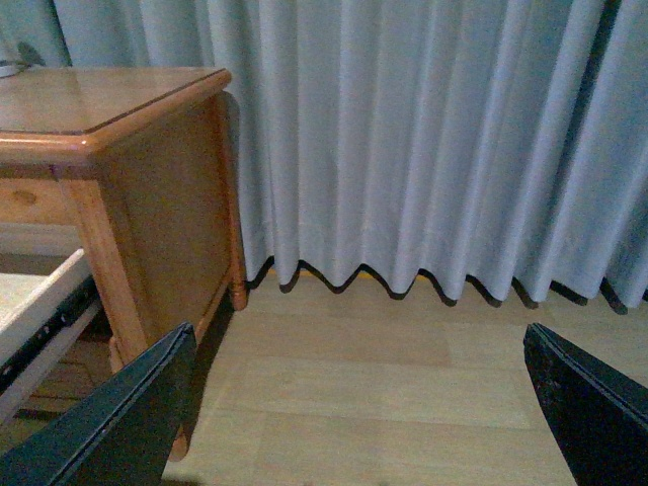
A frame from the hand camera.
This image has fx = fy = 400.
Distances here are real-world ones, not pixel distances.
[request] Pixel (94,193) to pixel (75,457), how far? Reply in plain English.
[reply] The segment joining pixel (94,193) and pixel (75,457) has a length of 37.2 cm.
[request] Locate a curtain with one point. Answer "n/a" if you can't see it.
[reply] (426,141)
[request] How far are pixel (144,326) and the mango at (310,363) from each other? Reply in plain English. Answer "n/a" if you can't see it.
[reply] n/a
